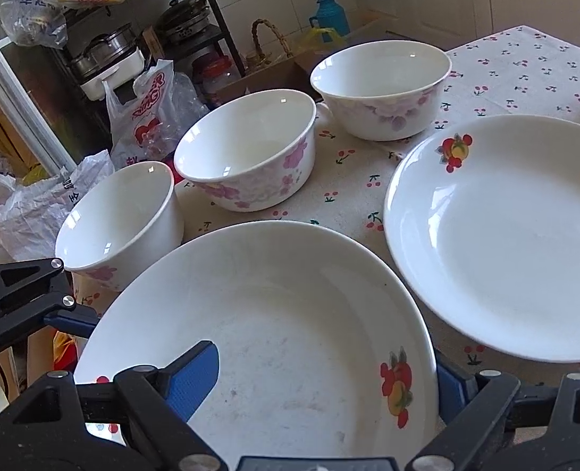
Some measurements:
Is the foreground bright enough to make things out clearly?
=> Yes, the foreground is well lit and easy to make out.
Find the distance between the spot at pixel [392, 136] and the camera.
=> 28.5 cm
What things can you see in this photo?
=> There are two white plates with red flower designs, three white bowls with pink floral patterns, a patterned tablecloth, plastic bags, a rack with pots, and a black gripper with blue pads.
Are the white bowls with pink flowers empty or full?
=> Empty
Which is nearest the camera out of the spot at pixel [282, 38] and the spot at pixel [391, 83]?
=> The spot at pixel [391, 83]
Could you estimate how far the held plate at [278, 319] is from the camera?
=> 16.8 cm
